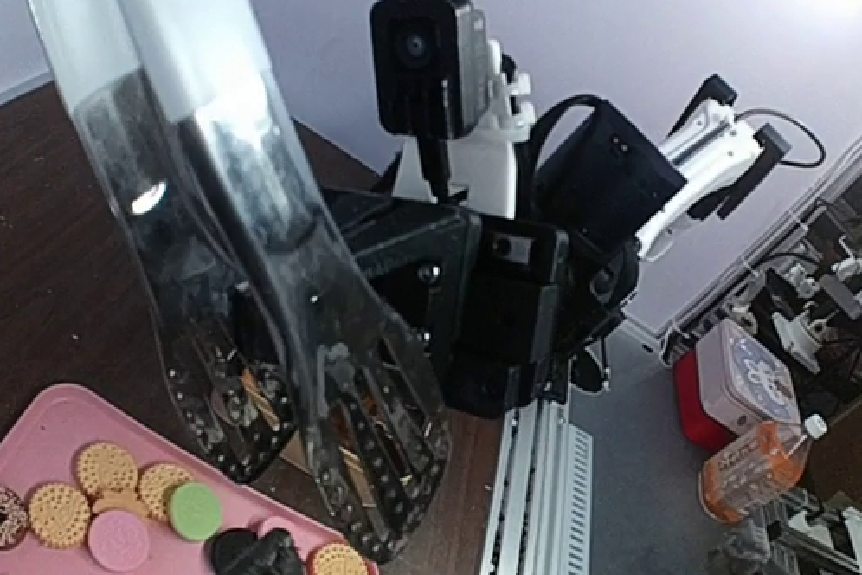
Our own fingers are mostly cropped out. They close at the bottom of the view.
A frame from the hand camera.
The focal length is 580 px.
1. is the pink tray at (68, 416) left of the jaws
Yes
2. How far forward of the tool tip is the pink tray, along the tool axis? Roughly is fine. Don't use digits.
Eight inches
